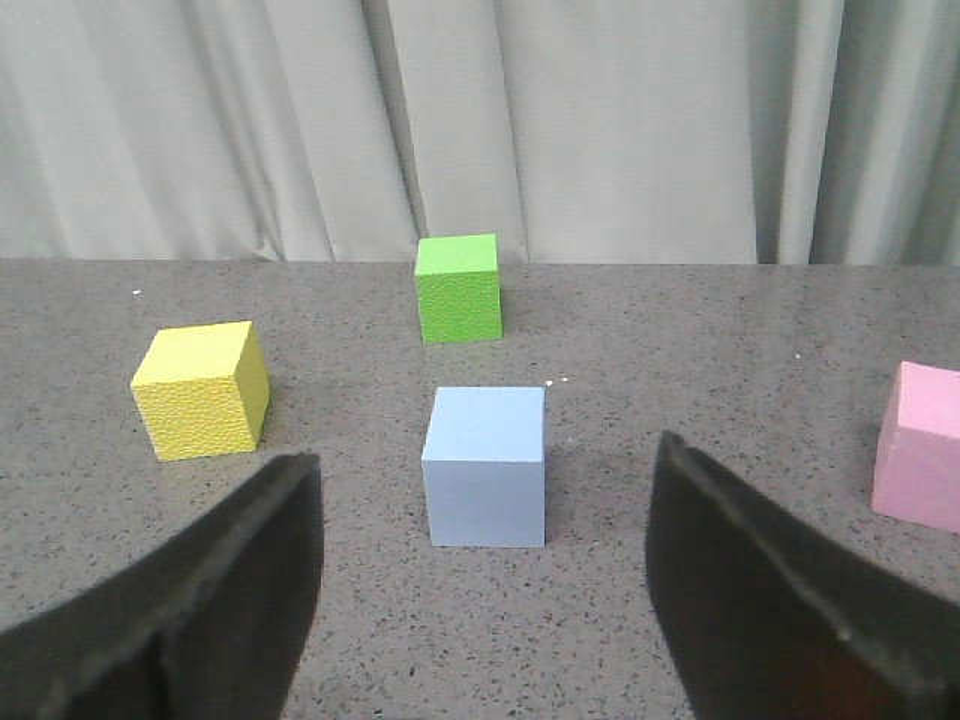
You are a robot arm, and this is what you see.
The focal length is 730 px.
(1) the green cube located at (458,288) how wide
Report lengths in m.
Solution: Just about 0.061 m.
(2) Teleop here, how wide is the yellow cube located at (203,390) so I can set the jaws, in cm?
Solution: Approximately 8.7 cm.
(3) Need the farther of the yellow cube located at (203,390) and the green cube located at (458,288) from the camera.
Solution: That would be the green cube.
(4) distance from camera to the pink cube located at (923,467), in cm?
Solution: That's 36.4 cm.
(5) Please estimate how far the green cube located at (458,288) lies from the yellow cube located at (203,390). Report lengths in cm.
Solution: Just about 18.8 cm.
